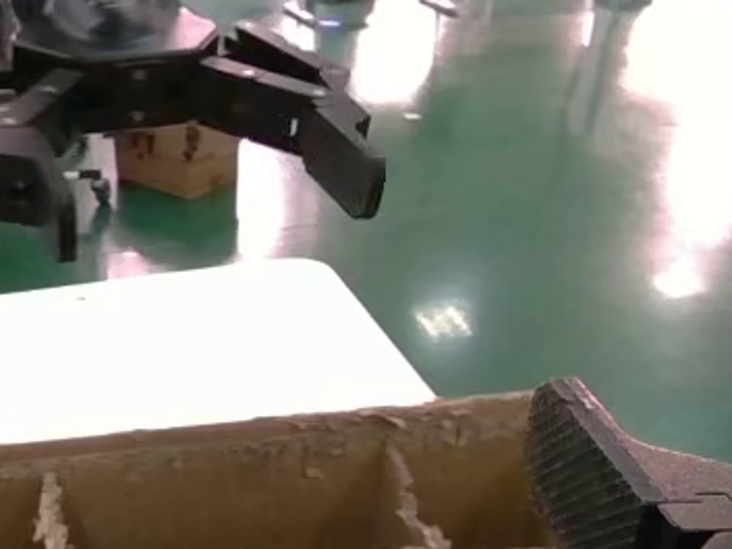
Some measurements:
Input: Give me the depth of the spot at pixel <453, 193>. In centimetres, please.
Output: about 333.0cm
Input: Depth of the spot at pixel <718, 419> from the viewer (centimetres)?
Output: about 224.7cm
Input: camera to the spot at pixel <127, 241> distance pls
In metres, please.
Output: about 2.858m
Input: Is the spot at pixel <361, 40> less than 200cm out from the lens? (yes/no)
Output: no
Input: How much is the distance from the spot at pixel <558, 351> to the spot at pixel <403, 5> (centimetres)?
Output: about 388.7cm
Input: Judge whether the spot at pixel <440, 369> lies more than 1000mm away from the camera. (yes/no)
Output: yes
